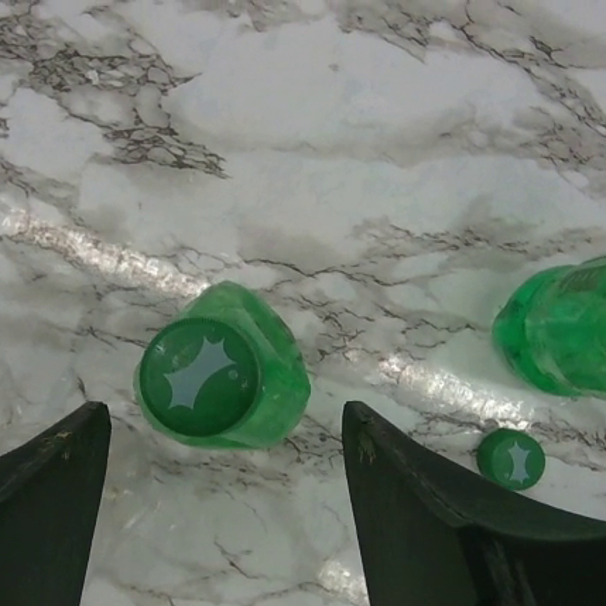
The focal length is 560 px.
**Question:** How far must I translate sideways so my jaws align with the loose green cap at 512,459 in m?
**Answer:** Something like 0.136 meters to the right.

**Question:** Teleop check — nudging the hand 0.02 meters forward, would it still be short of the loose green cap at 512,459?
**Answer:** yes

